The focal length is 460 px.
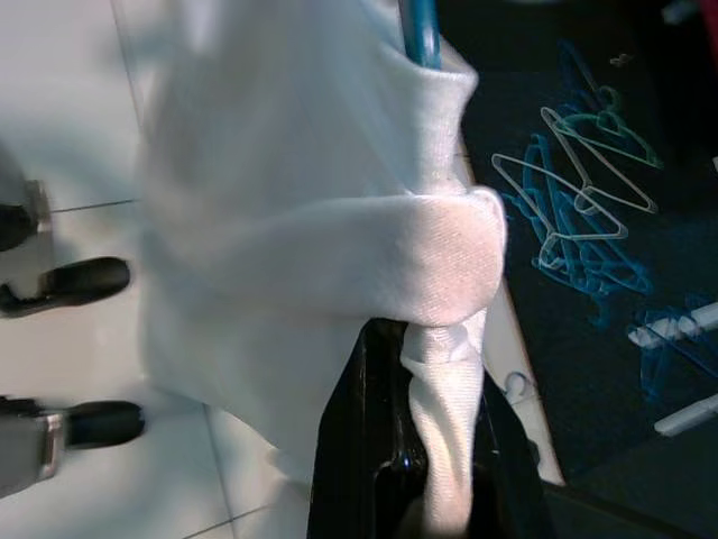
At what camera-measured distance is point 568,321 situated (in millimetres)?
1002

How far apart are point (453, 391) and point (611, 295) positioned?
113.5cm

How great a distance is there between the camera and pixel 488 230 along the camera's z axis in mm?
73

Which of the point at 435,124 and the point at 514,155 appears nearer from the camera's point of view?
the point at 435,124

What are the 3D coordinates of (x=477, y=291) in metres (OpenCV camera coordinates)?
(0.019, 0.004, 0.073)

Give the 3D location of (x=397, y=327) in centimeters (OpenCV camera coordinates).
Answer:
(0.7, 1.1, 8.3)

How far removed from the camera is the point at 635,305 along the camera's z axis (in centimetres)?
106.1

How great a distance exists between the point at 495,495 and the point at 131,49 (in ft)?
3.295

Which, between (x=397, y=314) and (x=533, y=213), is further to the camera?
(x=533, y=213)

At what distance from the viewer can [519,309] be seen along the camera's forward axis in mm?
976

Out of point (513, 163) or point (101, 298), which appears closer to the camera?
point (101, 298)

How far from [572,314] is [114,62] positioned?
1.065 meters

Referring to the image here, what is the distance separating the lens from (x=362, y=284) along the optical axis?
0.289ft

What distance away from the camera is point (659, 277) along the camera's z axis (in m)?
1.096

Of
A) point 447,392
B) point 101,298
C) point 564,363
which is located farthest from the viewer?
point 564,363

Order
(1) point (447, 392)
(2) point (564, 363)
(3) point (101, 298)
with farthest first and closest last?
1. (2) point (564, 363)
2. (3) point (101, 298)
3. (1) point (447, 392)

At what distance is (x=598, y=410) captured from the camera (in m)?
0.986

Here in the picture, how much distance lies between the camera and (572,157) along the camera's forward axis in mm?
1083

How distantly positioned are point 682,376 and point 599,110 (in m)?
0.676

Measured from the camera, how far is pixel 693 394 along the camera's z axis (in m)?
1.068

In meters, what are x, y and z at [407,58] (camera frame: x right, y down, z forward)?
(0.008, -0.034, 0.074)

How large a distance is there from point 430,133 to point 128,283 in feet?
2.662
